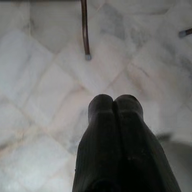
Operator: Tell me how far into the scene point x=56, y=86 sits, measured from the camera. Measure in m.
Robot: 0.673 m.
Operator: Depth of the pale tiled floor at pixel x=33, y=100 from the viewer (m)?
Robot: 0.681 m.
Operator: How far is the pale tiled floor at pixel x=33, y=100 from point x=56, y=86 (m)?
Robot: 0.113 m.
